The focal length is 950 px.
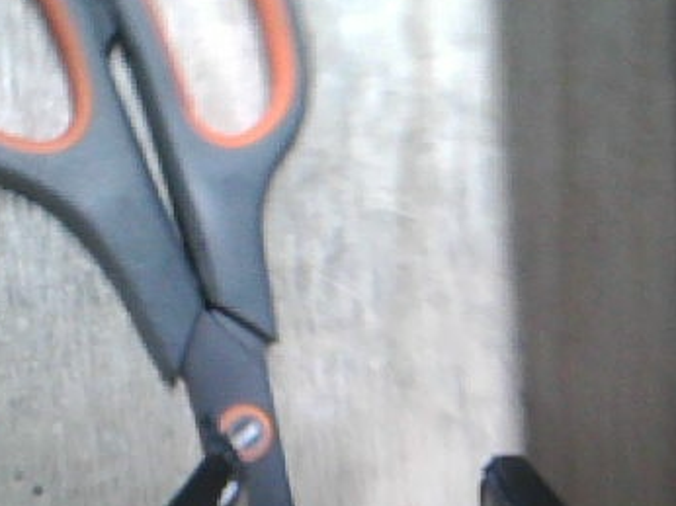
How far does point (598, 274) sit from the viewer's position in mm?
233

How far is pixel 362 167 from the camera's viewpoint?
0.692ft

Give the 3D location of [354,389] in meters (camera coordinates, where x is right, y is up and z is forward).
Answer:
(0.004, -0.030, 0.208)

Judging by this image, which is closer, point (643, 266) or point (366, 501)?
point (366, 501)

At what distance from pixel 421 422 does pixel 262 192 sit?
0.064m

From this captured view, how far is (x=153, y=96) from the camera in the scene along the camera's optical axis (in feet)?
0.603

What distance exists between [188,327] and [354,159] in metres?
0.054

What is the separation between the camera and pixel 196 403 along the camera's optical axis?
0.191 m

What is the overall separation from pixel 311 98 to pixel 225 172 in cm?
3.1

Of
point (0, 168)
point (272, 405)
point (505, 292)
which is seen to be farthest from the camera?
point (505, 292)

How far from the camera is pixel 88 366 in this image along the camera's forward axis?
0.611 ft

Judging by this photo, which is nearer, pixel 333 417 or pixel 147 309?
pixel 147 309

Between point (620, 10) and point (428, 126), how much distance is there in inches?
2.49

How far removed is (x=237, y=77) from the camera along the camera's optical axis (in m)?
0.201

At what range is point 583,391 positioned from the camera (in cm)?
23.0

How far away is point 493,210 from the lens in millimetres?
223

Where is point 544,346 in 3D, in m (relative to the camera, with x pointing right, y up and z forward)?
(0.049, -0.022, 0.226)
